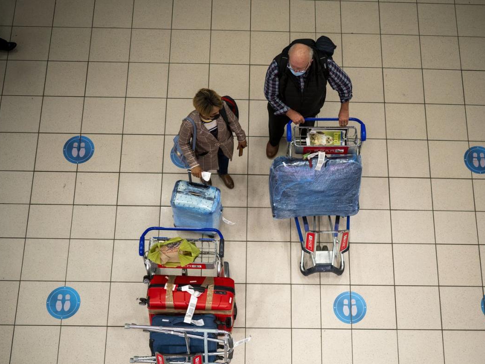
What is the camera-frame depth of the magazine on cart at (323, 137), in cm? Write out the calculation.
Edges: (306, 138), (343, 137)
Real span parallel to the image plane ~ 32.3 cm
Apparent span = sqrt((343 - 306)**2 + (138 - 137)**2) = 37 px
Focal length ~ 420 px
Depth = focal length * real span / apparent span = 420 * 32.3 / 37 = 366.6 cm
